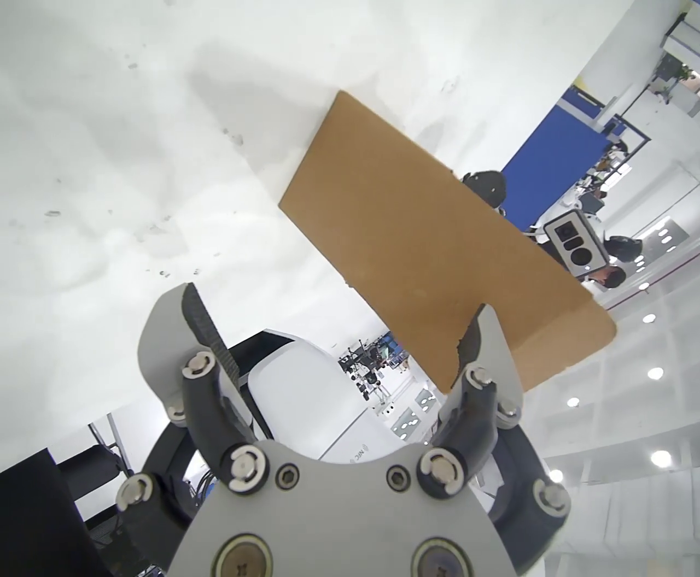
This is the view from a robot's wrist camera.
Say how much deeper the surface at <303, 265> sits than the surface at <338, 11>. Answer: 0.166 m
Say how much deeper the surface at <246, 370> sits than the surface at <104, 348>. Answer: 0.344 m
Say how much deeper the surface at <595, 486> sits than the surface at <327, 227>. Answer: 3.911 m
